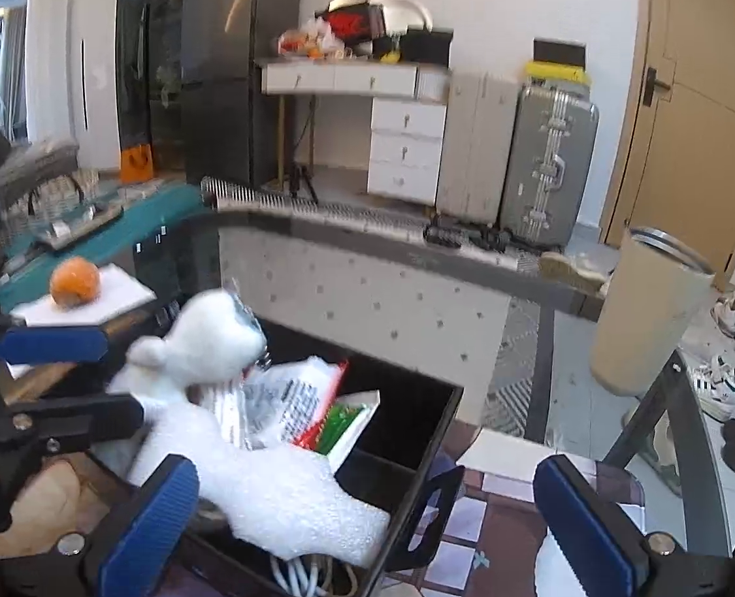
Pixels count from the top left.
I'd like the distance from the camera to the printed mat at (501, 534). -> That's 182 millimeters.
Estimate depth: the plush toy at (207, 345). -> 150 millimeters or so.
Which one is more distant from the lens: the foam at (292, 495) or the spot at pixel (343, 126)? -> It would be the spot at pixel (343, 126).
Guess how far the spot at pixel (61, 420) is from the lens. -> It's about 103 millimeters away.
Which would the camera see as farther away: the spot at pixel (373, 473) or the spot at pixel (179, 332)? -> The spot at pixel (373, 473) is further.
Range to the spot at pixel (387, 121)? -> I'd say 1751 millimeters.
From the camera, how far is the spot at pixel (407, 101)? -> Its depth is about 1674 millimeters.
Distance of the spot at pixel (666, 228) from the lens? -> The spot at pixel (666, 228) sits about 1814 millimeters away.
